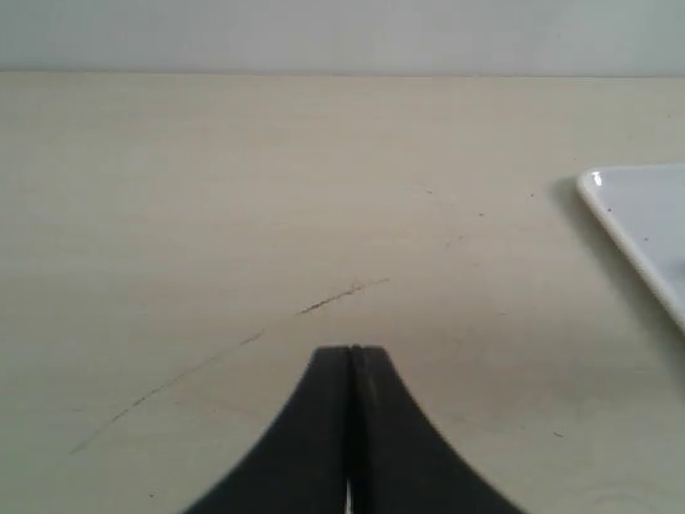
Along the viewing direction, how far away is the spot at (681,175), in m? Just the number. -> 0.500
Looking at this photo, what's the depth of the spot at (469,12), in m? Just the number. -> 0.618
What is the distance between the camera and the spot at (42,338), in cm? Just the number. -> 35.6
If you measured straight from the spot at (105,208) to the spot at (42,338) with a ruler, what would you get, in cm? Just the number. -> 13.1
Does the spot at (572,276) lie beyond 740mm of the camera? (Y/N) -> N
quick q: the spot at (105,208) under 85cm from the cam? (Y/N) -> Y
